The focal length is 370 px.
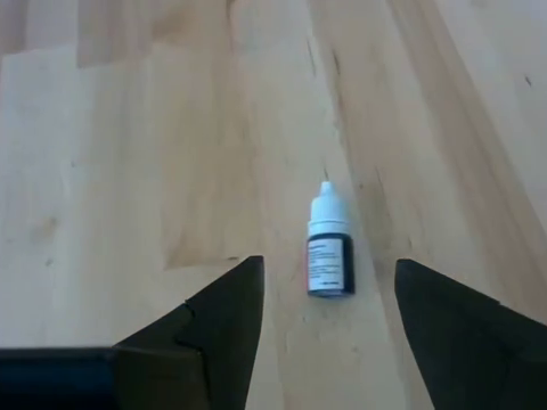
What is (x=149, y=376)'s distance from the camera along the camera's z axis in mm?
43

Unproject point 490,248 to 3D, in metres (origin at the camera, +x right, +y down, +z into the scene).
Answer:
(0.093, 0.019, 0.151)

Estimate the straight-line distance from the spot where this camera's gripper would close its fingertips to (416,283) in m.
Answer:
0.027

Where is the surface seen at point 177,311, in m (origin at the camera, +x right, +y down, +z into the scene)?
(-0.018, 0.021, 0.072)

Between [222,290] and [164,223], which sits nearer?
[222,290]

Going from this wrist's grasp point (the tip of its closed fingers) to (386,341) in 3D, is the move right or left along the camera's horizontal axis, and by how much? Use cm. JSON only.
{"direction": "right", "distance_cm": 2.8}

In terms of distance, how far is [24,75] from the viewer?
0.214 metres

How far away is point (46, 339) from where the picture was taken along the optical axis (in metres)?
0.161

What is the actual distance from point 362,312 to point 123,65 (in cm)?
18.0

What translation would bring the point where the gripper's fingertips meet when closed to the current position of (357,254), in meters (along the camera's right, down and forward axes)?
(0.019, 0.001, 0.049)

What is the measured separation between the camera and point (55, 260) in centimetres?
17.3

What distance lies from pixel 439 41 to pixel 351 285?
0.140 m

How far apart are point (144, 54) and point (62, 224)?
102mm

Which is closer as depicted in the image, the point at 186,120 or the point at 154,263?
the point at 154,263

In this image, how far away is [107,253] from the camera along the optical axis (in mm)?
171

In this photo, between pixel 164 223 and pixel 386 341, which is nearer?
pixel 386 341

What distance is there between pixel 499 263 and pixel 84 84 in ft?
0.738

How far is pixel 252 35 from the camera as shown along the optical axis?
0.206 meters

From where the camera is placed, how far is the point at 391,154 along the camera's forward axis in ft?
0.562

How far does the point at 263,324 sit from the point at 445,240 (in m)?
0.085

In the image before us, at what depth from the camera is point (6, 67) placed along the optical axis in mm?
218

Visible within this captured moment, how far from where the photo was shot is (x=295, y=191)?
0.171m

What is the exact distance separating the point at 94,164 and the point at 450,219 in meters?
0.172

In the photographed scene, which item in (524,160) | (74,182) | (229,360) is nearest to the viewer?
(229,360)

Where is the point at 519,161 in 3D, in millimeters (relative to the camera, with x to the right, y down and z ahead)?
(113, -20, 162)

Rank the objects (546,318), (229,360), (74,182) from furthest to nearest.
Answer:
(74,182)
(546,318)
(229,360)

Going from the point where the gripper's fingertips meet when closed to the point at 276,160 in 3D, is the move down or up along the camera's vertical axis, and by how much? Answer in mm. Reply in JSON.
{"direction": "up", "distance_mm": 42}
